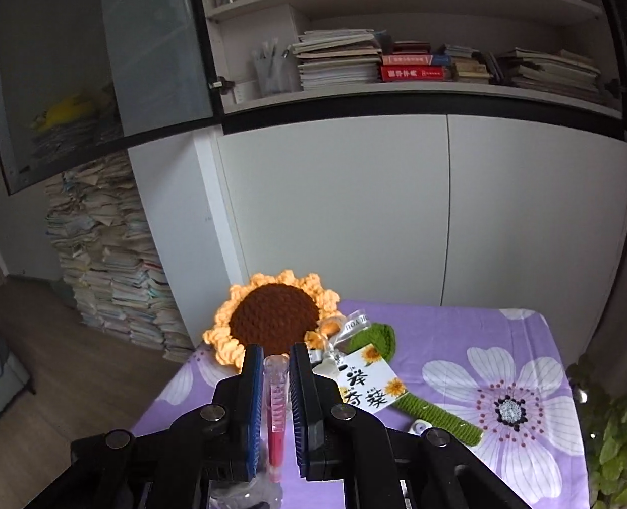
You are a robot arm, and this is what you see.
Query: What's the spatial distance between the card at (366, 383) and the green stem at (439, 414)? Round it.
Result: 10 cm.
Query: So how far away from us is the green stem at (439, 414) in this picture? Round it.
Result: 29 cm.
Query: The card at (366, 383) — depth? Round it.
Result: 34 cm.
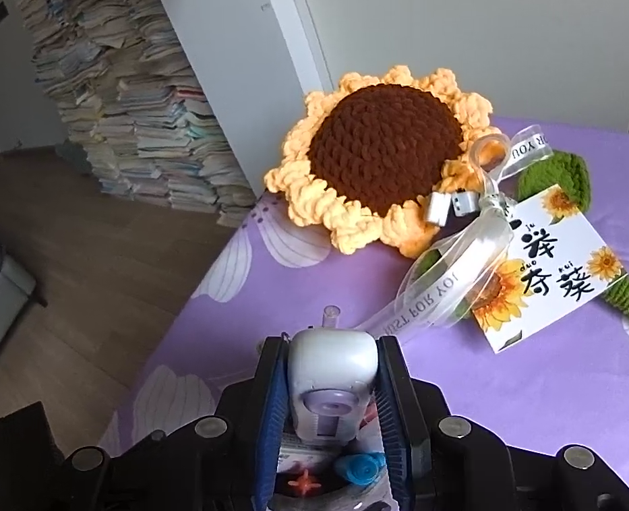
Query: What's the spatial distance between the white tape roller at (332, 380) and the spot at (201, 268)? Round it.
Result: 108 cm.
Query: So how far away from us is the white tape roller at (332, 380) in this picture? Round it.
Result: 11 cm.
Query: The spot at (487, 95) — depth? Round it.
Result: 57 cm.
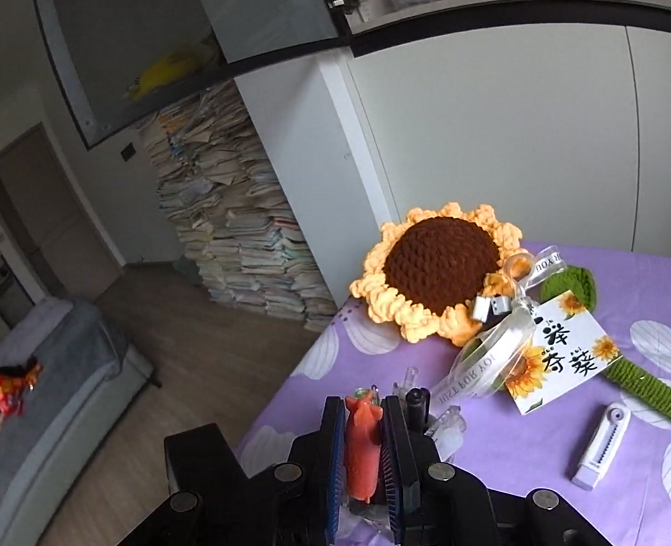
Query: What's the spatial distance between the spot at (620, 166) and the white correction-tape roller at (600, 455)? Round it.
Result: 50 cm.
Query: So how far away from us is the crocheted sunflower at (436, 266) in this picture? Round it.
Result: 33 cm.
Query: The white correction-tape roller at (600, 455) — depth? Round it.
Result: 17 cm.
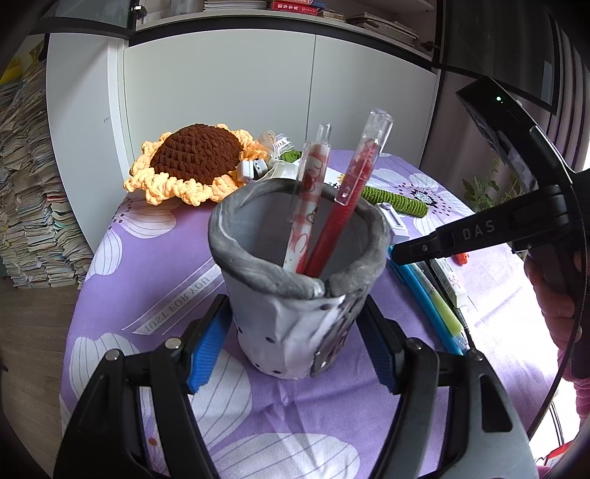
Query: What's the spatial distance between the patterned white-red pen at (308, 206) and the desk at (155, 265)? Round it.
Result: 16 cm.
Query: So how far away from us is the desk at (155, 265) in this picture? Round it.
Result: 18 cm.
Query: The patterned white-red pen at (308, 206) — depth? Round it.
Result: 10 cm.
